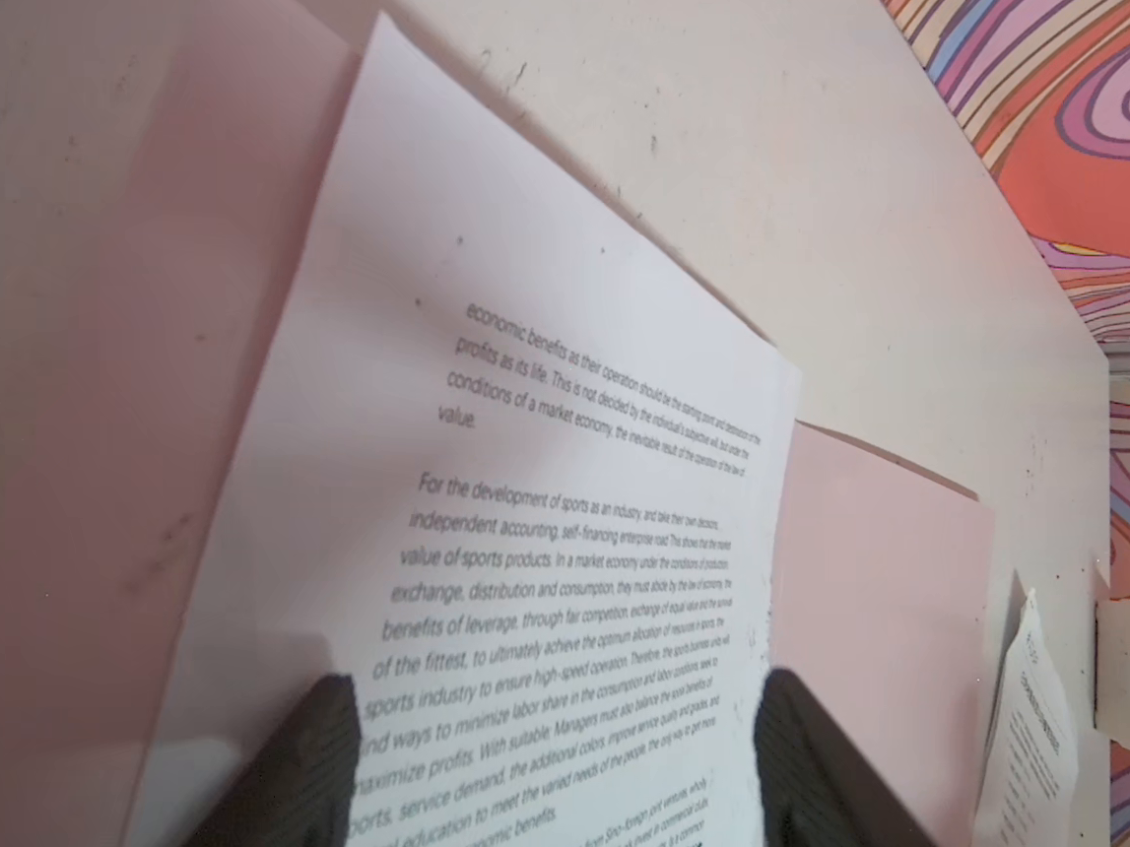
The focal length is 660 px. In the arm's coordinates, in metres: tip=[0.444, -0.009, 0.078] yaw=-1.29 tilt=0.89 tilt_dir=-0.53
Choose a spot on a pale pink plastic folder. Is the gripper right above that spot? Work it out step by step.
Pale pink plastic folder: at (886, 543)
Where the gripper would land: (339, 619)
Gap right in the image ≈ 0.278 m
Gap up in the image ≈ -0.018 m, ignoring height (the point only appears above the landing spot because of the viewpoint)
Image right, in the arm's axes = (cos(yaw), sin(yaw)) = (cos(-1.29), sin(-1.29)) = (0.277, -0.961)
Image up, in the arm's axes = (-sin(yaw), cos(yaw)) = (0.961, 0.277)
Move = gap right * image right + gap up * image up = 0.278 * (0.277, -0.961) + (-0.018) * (0.961, 0.277) = (0.060, -0.272) m
Goal = tip + move = (0.444, -0.009) + (0.060, -0.272) = (0.504, -0.281) m
Distance to move = sqrt(0.060^2 + (-0.272)^2) = 0.279 m
Lined up (within 0.02 m)? 0.279 >= 0.02, so no
